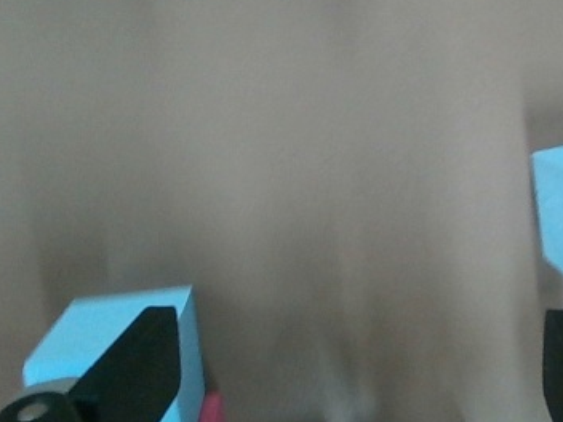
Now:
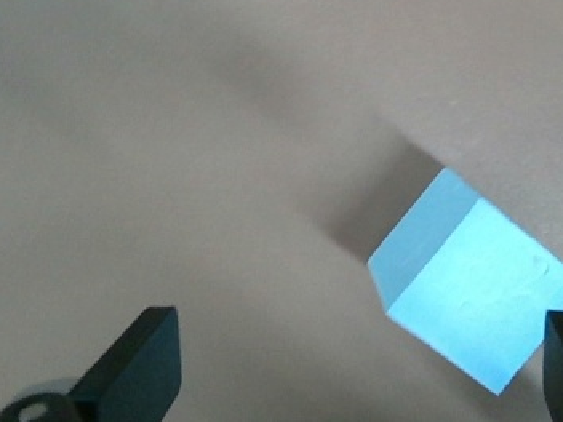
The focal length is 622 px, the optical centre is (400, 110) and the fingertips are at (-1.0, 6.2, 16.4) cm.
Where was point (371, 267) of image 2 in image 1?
[537, 166]
